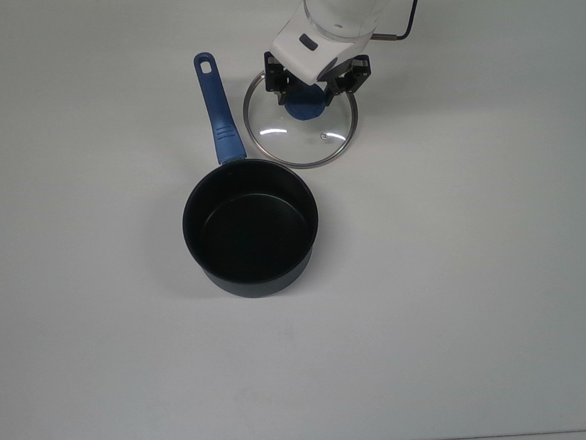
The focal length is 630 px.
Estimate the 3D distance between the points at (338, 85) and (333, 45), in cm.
15.4
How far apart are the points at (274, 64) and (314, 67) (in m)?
0.125
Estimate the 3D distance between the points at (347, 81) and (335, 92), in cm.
2.3
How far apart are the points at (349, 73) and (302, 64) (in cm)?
18.7
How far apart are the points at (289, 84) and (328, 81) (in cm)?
5.3
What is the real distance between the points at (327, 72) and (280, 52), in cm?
9.3
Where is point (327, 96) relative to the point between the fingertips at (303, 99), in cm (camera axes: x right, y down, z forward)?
3.3, -0.4, -1.1
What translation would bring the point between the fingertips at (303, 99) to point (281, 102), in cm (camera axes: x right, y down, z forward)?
-3.1, 0.7, -1.9
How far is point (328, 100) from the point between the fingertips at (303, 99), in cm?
3.7
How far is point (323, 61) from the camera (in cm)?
68.9
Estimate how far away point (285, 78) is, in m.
0.855
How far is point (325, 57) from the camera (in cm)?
69.0
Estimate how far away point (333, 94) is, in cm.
87.7
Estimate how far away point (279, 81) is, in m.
0.848
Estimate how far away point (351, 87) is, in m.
0.862
